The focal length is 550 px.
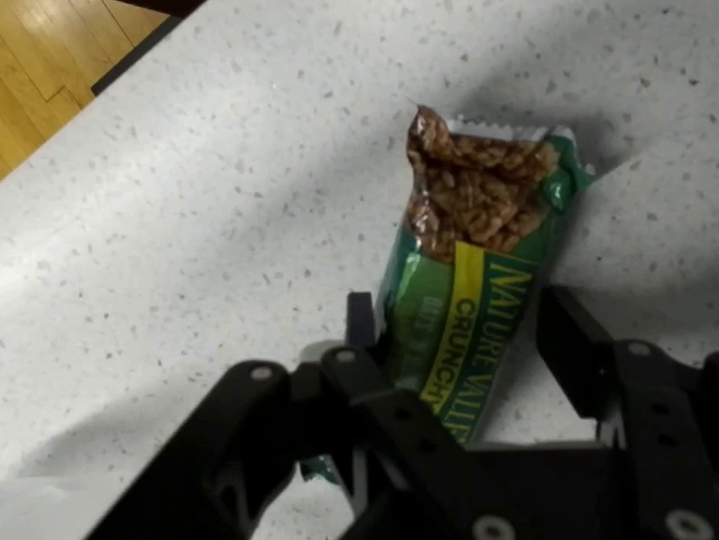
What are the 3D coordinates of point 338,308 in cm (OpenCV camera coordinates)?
(-0.8, 1.4, 19.6)

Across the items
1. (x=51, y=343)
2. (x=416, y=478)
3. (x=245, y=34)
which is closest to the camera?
(x=416, y=478)

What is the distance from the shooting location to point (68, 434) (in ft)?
0.757

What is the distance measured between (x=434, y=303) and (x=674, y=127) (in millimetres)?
90

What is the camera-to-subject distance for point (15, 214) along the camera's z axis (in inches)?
8.20

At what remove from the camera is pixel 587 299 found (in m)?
0.180

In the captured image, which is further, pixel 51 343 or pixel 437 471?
pixel 51 343

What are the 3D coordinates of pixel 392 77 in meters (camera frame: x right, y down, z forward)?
(0.010, -0.061, 0.174)

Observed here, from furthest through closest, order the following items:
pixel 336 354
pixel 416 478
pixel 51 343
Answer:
pixel 51 343 → pixel 336 354 → pixel 416 478

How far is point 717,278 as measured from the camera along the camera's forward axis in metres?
0.172

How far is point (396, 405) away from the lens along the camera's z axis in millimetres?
100

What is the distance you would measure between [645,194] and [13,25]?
1.409 m

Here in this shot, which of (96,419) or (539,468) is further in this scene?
(96,419)

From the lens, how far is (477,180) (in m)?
0.148

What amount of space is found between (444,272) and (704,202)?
8.5 centimetres

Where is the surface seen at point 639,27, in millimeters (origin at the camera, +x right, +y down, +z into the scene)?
(81, -70, 159)

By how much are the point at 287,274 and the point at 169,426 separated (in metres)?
0.083

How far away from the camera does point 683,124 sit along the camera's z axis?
0.535 ft

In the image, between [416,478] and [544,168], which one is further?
[544,168]

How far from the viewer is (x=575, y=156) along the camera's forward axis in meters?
0.149

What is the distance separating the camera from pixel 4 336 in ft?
0.738

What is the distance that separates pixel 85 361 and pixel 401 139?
0.154 meters

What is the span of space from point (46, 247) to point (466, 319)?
16.2 cm
